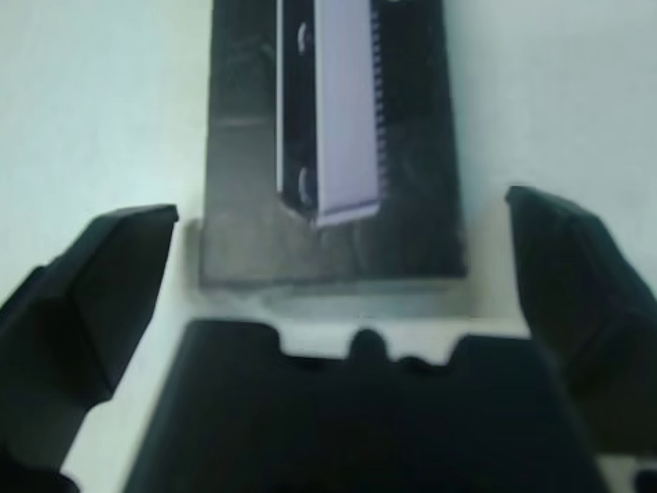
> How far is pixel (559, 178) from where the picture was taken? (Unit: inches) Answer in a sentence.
Pixel (559, 178) lies at roughly 5.2 inches from the camera.
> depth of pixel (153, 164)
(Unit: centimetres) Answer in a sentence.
From the lens, pixel (153, 164) is about 14.7 centimetres away.
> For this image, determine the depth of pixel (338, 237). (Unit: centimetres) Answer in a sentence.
From the viewpoint of this photo, pixel (338, 237) is 11.0 centimetres away.
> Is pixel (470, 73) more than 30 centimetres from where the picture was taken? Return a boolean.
False
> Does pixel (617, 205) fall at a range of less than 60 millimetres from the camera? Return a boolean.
False
